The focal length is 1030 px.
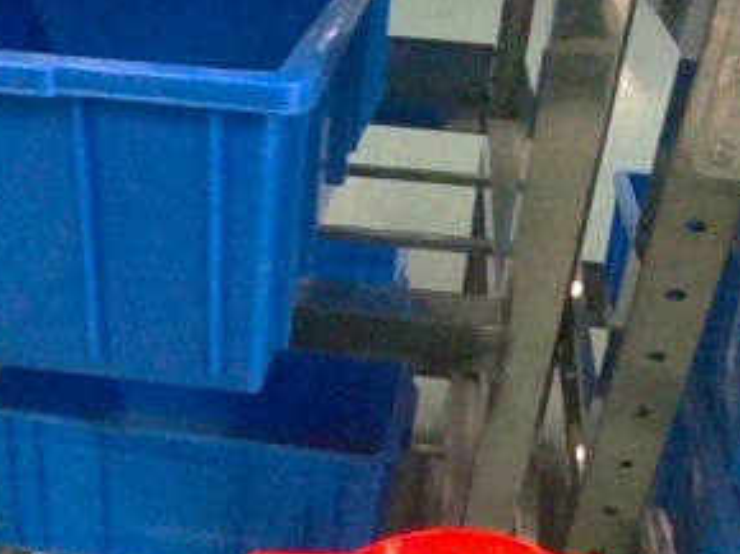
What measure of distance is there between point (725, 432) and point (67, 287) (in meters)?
0.573

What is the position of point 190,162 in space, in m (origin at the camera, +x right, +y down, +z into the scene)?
(-0.086, -0.054, 0.494)

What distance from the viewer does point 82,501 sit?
3.242 ft

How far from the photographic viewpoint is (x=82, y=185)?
498 millimetres

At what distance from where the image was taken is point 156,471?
3.156 ft

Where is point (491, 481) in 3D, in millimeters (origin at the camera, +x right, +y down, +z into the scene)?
(89, 151, 748)

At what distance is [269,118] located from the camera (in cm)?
48.5

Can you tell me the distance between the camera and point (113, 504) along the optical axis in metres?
0.985

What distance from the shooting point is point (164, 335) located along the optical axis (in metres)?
0.537

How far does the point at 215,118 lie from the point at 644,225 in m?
0.320

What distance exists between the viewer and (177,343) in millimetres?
539

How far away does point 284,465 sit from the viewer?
3.071ft

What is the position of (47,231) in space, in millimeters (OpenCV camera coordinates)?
(-163, -23, 514)

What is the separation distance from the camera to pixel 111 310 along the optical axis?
1.744 ft

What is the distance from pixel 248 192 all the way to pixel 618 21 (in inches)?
8.73

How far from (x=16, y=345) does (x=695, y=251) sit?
0.418m

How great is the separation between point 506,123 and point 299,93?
873mm
